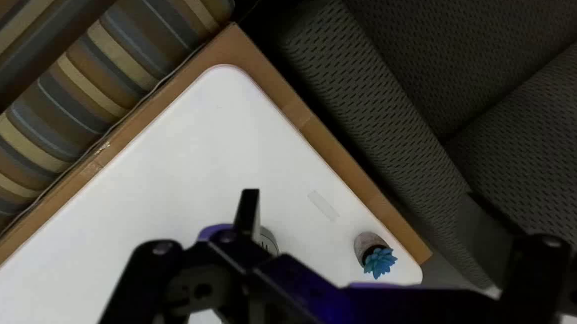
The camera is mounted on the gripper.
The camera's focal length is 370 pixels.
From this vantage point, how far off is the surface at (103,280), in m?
0.627 m
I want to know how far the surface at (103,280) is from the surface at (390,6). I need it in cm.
77.2 cm
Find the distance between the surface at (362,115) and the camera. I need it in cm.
65.6 cm
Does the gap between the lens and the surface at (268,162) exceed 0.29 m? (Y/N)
Y
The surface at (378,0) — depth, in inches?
30.5 in
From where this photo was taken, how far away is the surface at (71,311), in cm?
63.5 cm
